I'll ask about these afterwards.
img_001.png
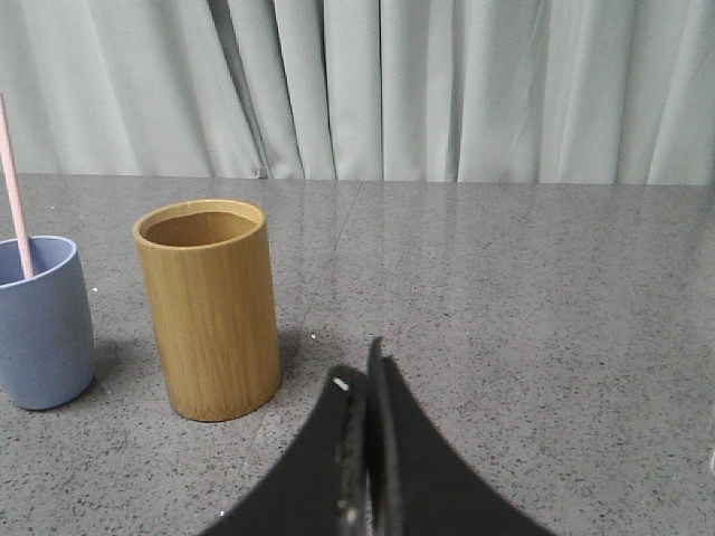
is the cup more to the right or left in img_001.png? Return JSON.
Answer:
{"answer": "left"}
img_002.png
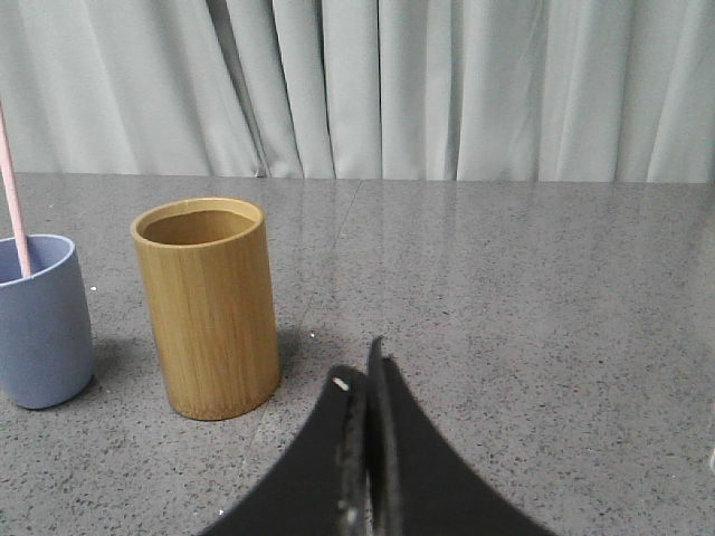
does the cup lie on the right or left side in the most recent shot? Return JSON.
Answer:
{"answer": "left"}
